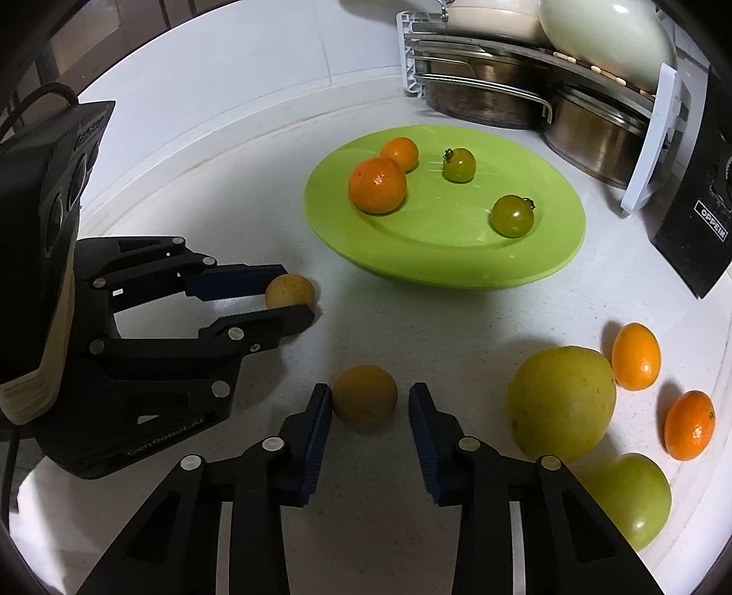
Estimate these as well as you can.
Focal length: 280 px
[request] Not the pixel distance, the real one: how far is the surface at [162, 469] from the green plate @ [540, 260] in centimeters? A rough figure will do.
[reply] 25 centimetres.
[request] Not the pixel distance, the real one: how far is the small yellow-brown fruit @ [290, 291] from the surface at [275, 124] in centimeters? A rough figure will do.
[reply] 36 centimetres.
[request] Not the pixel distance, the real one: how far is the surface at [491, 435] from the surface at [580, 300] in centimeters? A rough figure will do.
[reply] 10 centimetres.
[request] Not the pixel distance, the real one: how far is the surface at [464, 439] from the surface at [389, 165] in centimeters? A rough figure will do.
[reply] 16 centimetres.
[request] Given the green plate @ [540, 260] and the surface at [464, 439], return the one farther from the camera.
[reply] The green plate @ [540, 260].
